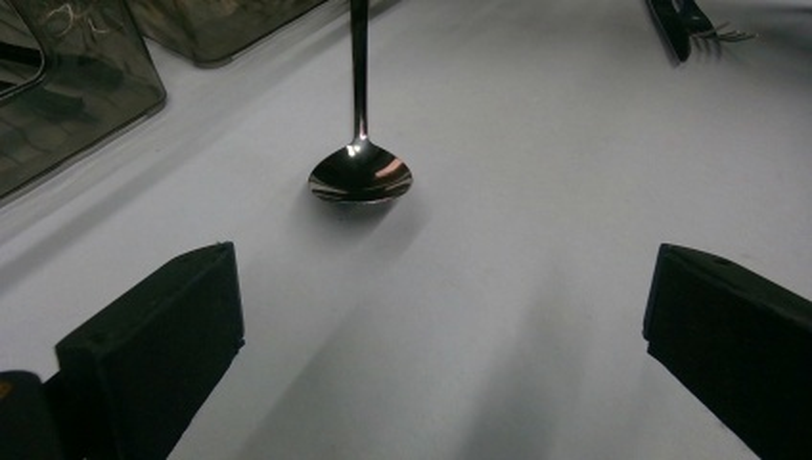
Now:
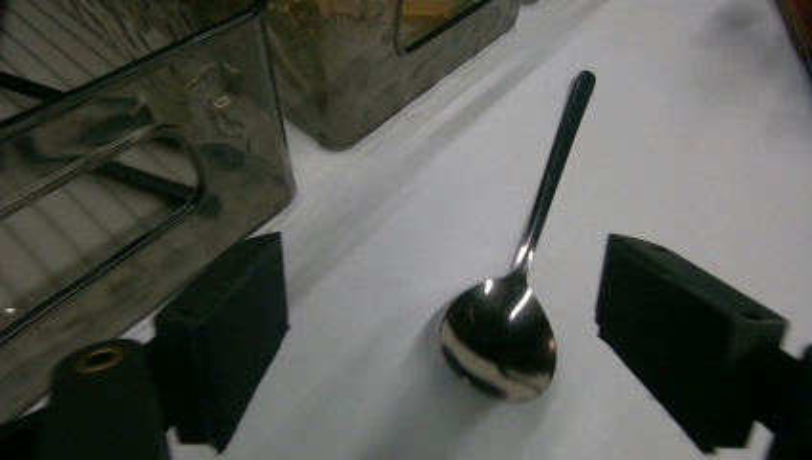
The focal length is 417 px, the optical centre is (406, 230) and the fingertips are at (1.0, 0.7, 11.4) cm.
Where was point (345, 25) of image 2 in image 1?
out of view
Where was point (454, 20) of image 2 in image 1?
out of view
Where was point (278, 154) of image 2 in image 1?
[143, 66]
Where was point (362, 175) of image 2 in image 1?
[234, 84]
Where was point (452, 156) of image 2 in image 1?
[318, 65]
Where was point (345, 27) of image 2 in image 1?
out of view
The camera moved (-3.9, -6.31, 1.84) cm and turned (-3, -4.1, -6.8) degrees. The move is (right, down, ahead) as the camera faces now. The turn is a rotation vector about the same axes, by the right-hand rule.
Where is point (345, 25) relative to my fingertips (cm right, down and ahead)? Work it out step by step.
In image 1: out of view, so can't triangulate
Depth by eye ≈ 13.3 cm
Right of the camera = (x − centre x) × depth ÷ focal length = (345 − 406) × 13.3 ÷ 417 = -1.9 cm
Down from the camera = (y − centre y) × depth ÷ focal length = (25 − 230) × 13.3 ÷ 417 = -6.5 cm
Offset = (right, down, depth) − fingertips = (-1.9, -6.5, 13.3) − (1.0, 0.7, 11.4) = (-2.9, -7.2, 1.9) cm
Between the fingers? no
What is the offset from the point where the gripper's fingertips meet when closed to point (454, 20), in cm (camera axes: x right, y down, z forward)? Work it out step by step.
In image 1: out of view, so can't triangulate
Depth by eye ≈ 18.8 cm
Right of the camera = (x − centre x) × depth ÷ focal length = (454 − 406) × 18.8 ÷ 417 = 2.2 cm
Down from the camera = (y − centre y) × depth ÷ focal length = (20 − 230) × 18.8 ÷ 417 = -9.5 cm
Offset = (right, down, depth) − fingertips = (2.2, -9.5, 18.8) − (1.0, 0.7, 11.4) = (1.2, -10.2, 7.4) cm
Between the fingers? no
